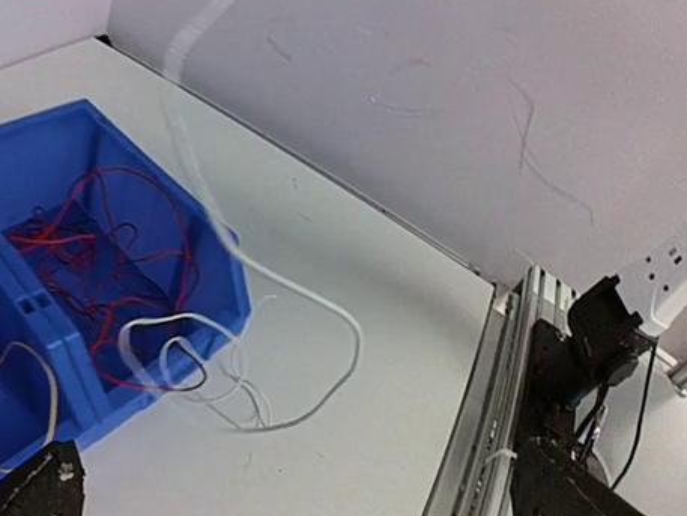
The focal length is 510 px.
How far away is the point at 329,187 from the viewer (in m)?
0.653

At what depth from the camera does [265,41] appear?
63.5 cm

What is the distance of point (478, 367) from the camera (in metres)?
0.540

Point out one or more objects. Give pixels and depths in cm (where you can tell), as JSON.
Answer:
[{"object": "bin", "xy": [133, 402], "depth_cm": 31.1}, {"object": "white cable", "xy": [355, 345]}]

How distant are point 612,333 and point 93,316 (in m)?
0.459

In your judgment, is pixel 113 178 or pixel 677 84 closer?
pixel 113 178

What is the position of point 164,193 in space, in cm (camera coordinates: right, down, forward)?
(-13.8, -4.9, 37.8)

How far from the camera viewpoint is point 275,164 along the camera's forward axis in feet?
2.106

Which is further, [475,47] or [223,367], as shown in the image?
[475,47]

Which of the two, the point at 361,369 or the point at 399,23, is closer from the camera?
the point at 361,369

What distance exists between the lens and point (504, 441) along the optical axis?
46.4cm

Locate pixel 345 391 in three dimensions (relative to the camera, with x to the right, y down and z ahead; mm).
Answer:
(2, 120, 452)

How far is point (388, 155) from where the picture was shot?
663 mm

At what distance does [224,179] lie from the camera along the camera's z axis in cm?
58.2

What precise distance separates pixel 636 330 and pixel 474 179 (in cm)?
29.6

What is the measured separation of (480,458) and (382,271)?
236mm

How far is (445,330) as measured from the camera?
1.841ft

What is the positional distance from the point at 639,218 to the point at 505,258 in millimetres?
191
